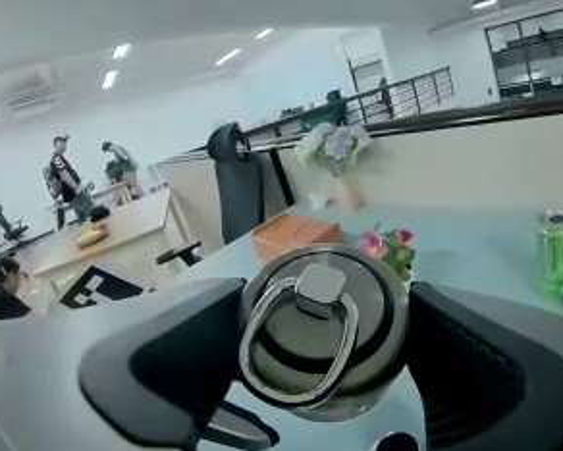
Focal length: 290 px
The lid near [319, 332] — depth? 10.0 centimetres.
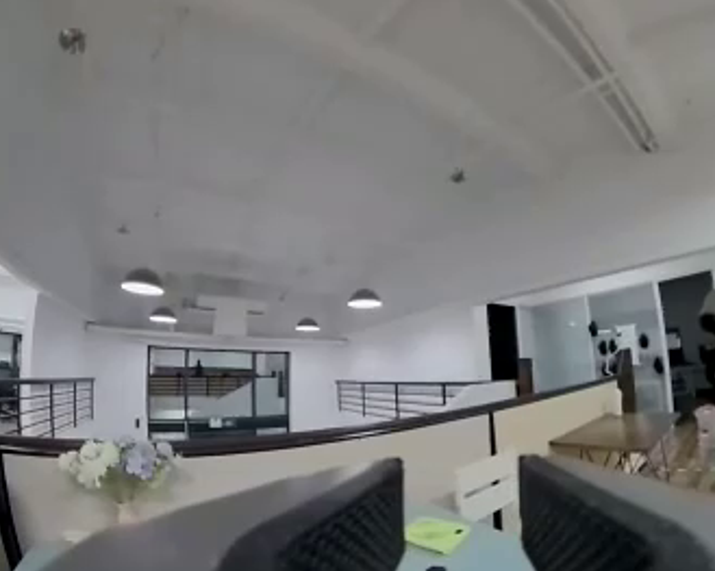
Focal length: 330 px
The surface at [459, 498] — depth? 101.9 centimetres.
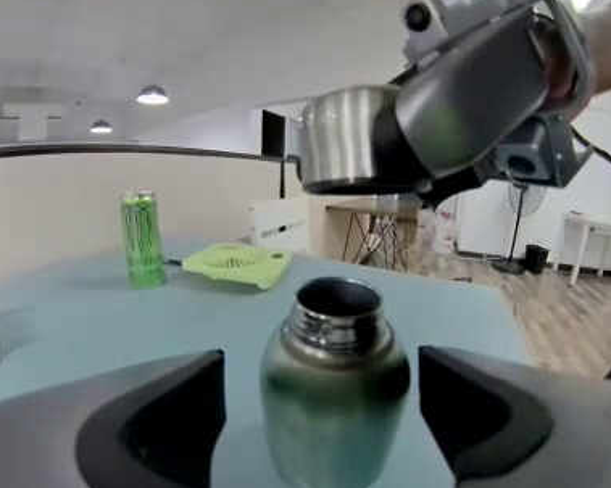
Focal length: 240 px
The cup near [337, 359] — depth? 8.0 centimetres.
